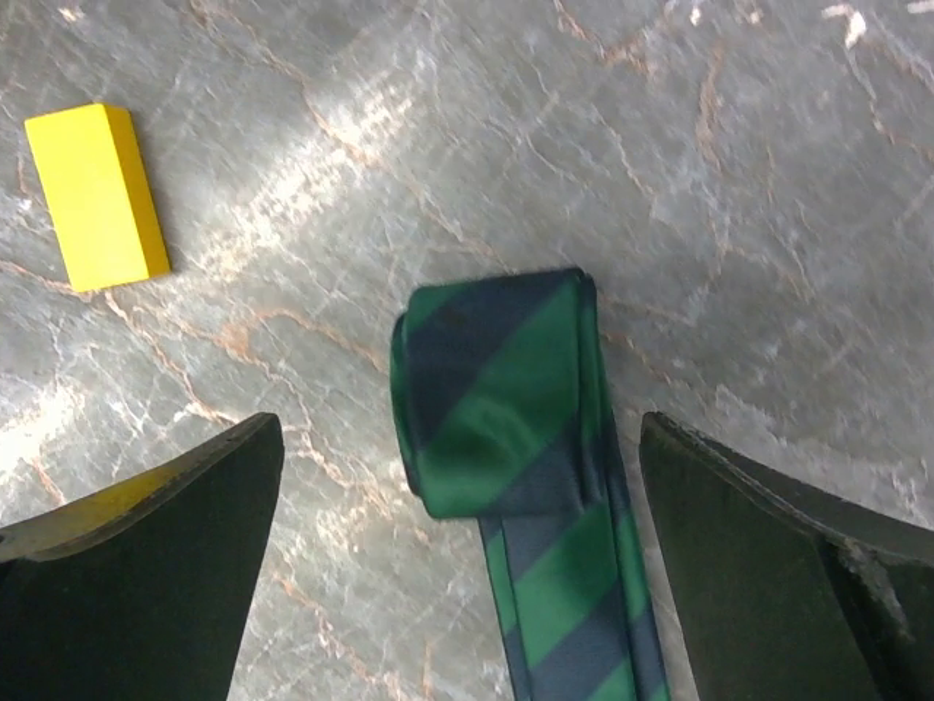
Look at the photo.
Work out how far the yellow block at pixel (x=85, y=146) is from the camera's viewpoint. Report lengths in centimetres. about 17.9 centimetres
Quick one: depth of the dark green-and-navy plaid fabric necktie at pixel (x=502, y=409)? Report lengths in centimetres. about 14.9 centimetres
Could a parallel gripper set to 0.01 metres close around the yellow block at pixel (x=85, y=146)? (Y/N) N
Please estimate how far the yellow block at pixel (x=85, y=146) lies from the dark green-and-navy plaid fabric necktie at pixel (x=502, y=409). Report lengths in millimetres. about 141 millimetres
